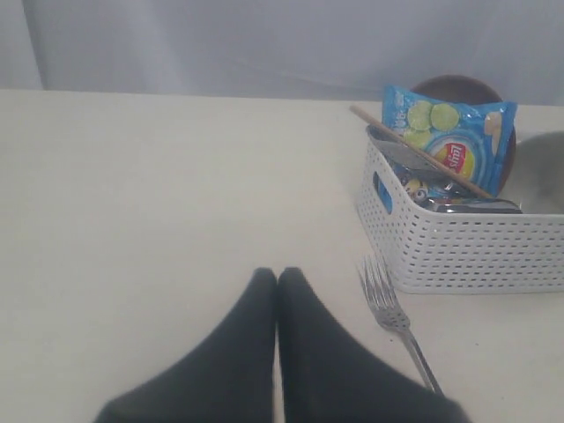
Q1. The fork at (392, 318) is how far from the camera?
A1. about 34.4 cm

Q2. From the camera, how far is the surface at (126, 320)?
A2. about 32.6 cm

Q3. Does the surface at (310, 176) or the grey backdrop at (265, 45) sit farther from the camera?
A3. the grey backdrop at (265, 45)

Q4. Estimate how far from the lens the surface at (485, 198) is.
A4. about 37.0 cm

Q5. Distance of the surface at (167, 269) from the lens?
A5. about 37.0 cm

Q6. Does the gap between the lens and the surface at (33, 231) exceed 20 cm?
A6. yep

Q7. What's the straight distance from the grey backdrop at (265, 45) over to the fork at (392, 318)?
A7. about 47.7 cm

